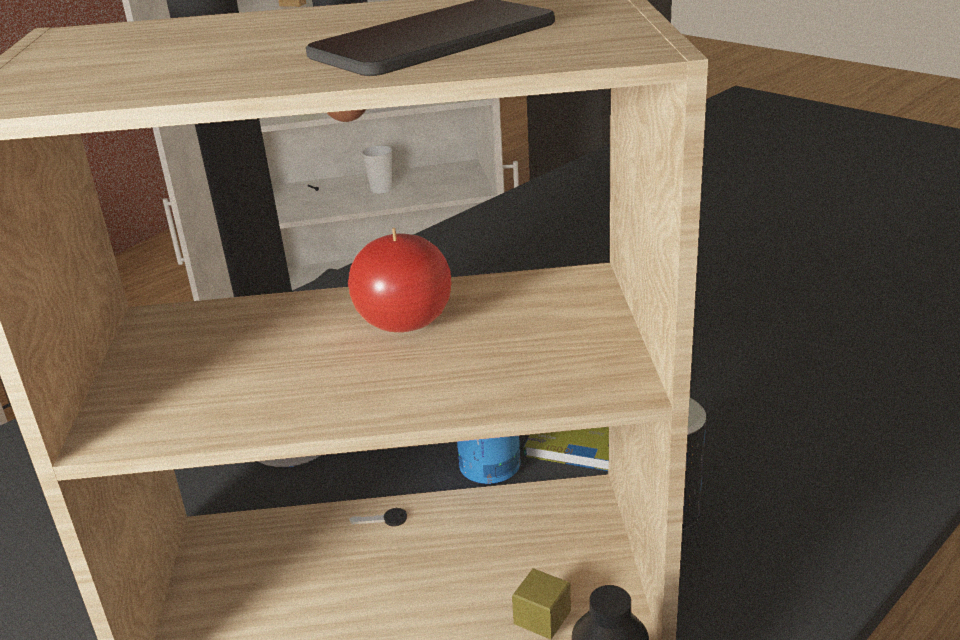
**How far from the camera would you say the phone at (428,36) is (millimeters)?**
about 615 millimeters

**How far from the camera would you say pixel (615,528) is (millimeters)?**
about 930 millimeters

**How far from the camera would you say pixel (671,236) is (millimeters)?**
about 640 millimeters

